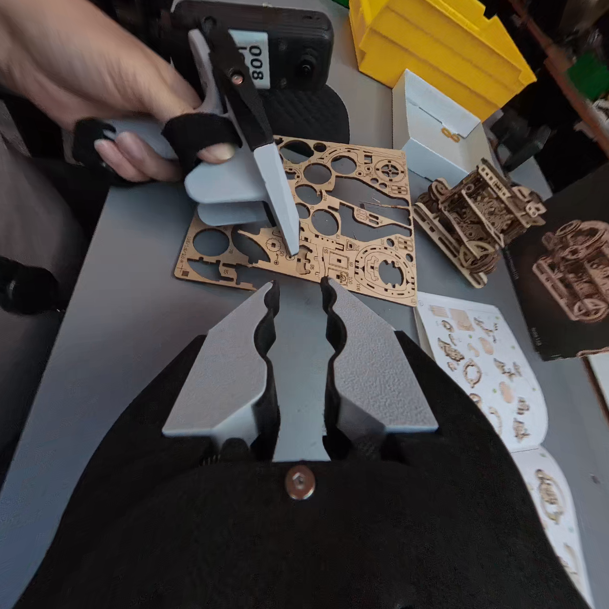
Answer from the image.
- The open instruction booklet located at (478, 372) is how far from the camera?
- The depth is 9.6in.
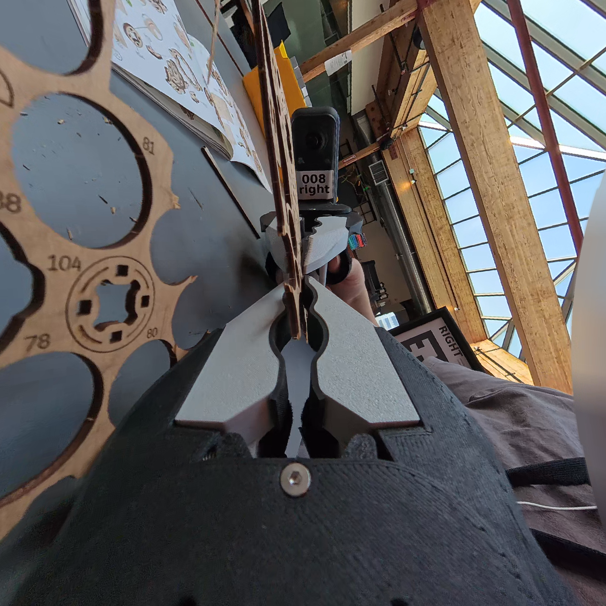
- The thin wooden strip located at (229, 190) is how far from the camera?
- The depth is 9.6in.
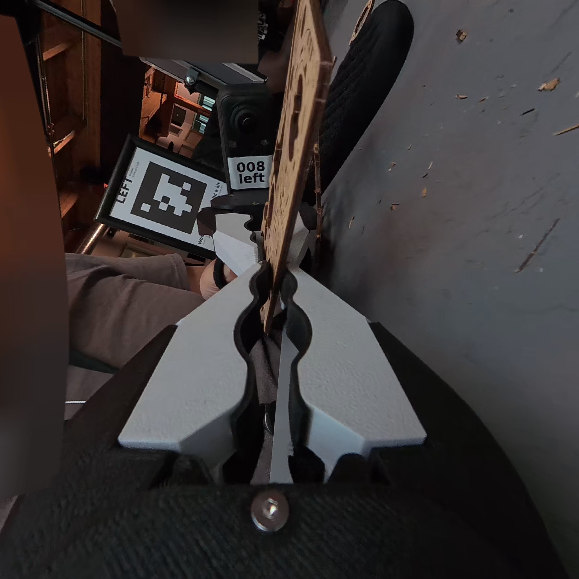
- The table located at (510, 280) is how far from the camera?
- The depth is 4.0in.
